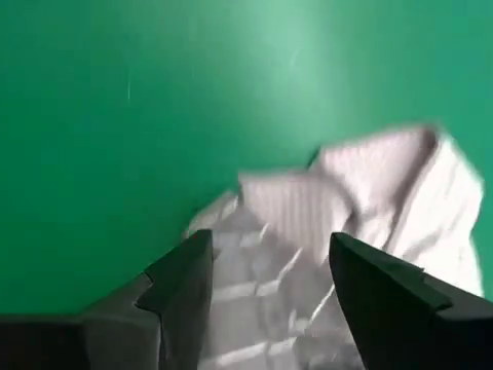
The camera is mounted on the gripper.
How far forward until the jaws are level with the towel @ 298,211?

138 millimeters.

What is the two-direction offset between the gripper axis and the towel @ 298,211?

It's 33 millimeters right and 53 millimeters down.

